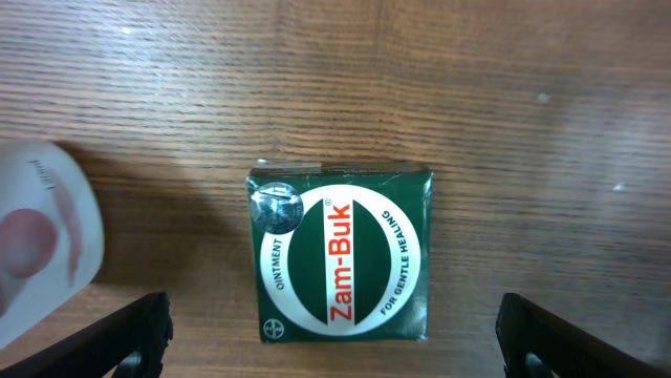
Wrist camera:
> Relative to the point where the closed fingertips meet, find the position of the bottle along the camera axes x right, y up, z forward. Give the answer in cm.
[-9.4, 1.5, 1.8]
